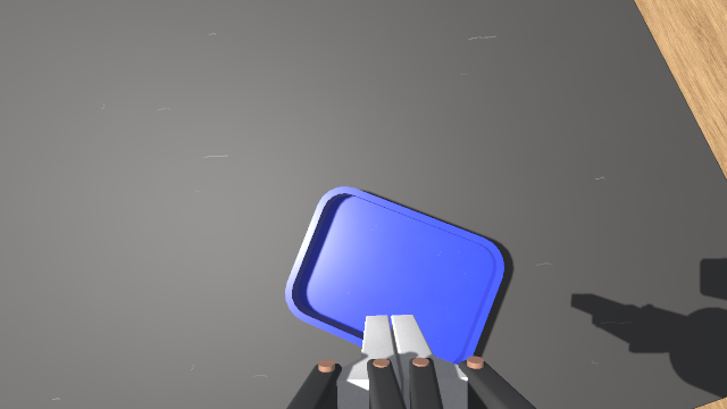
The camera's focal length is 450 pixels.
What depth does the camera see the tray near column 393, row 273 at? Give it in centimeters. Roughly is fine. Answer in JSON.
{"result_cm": 46}
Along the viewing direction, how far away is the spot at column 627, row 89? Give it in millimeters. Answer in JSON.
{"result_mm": 450}
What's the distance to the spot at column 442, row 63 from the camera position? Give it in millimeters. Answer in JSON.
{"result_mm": 476}
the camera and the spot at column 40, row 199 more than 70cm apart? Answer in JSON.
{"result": false}
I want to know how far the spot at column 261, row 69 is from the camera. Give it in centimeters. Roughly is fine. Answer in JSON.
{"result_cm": 50}
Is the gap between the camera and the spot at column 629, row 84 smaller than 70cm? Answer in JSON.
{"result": true}
